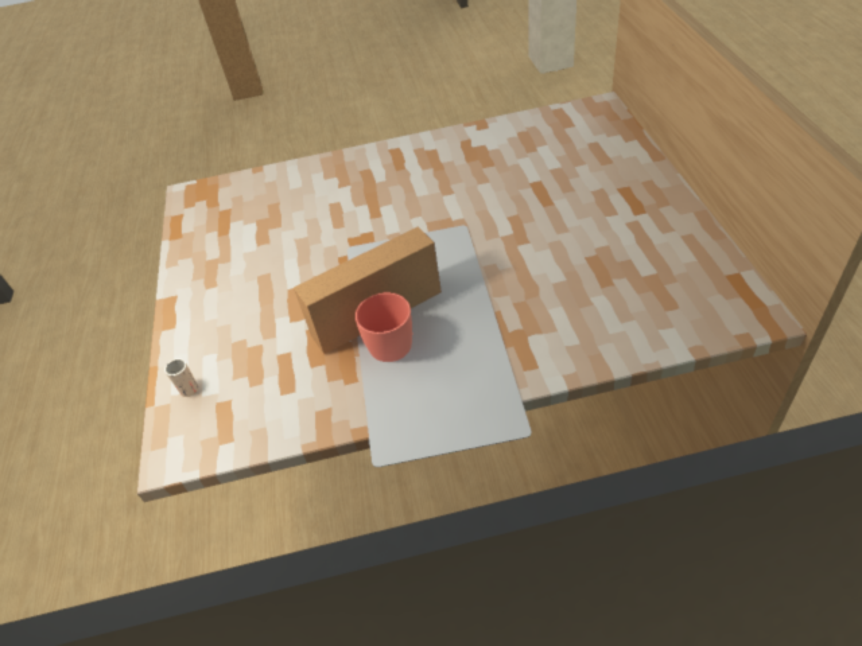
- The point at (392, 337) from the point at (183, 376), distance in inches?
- 12.3 inches
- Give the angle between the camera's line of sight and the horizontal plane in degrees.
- 47 degrees
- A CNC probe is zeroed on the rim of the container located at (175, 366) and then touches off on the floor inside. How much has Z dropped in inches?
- 2.1 inches
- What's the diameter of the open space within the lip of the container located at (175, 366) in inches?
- 1.1 inches
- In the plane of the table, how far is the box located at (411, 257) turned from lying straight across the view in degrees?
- 32 degrees
